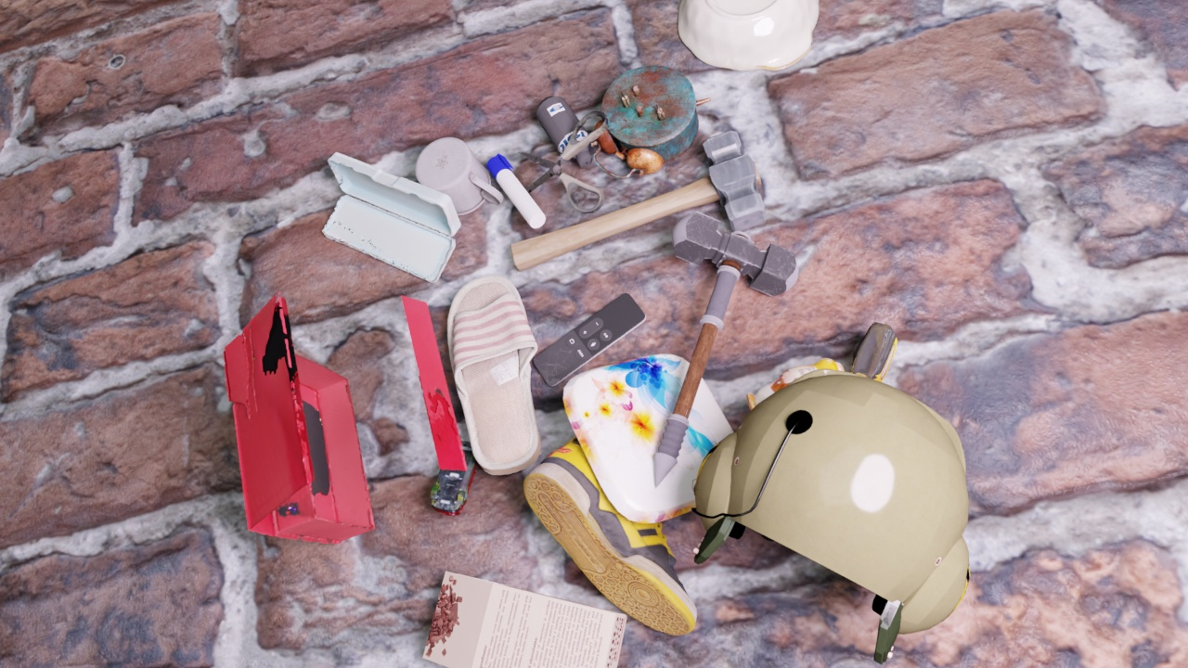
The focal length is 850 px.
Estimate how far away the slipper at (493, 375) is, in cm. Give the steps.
Edge pixels: (479, 278), (517, 472)
Physical span across the view ≈ 23.9 cm
Span in pixels = √((517 - 479)² + (472 - 278)²) = 198 px
Depth = focal length × physical span / span in pixels = 850 × 23.9 / 198 = 102.6 cm
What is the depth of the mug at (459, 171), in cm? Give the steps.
Edge pixels: (427, 145), (477, 208)
Physical span across the view ≈ 10.7 cm
Span in pixels = √((477 - 427)² + (208 - 145)²) = 80 px
Depth = focal length × physical span / span in pixels = 850 × 10.7 / 80 = 113.7 cm
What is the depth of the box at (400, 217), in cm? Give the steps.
Edge pixels: (330, 168), (460, 223)
Physical span across the view ≈ 18.8 cm
Span in pixels = √((460 - 330)² + (223 - 168)²) = 141 px
Depth = focal length × physical span / span in pixels = 850 × 18.8 / 141 = 113.3 cm
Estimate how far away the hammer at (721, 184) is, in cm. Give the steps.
Edge pixels: (510, 245), (763, 200)
Physical span across the view ≈ 32.2 cm
Span in pixels = √((763 - 510)² + (245 - 200)²) = 257 px
Depth = focal length × physical span / span in pixels = 850 × 32.2 / 257 = 106.5 cm
